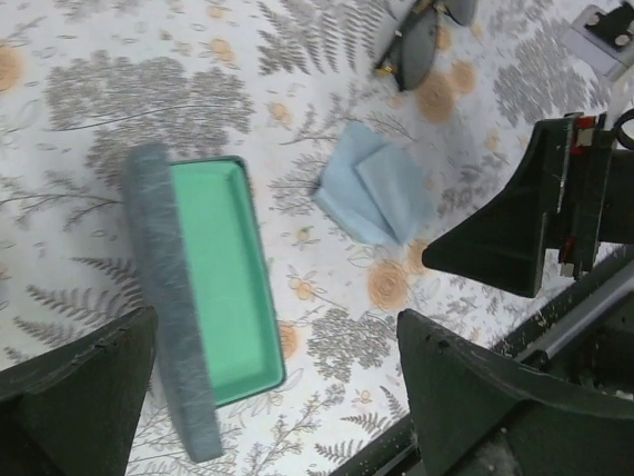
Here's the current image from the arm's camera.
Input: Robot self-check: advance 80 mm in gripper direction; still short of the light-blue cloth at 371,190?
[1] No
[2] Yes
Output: [2] Yes
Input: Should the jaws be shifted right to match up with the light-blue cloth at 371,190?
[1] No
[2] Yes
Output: [2] Yes
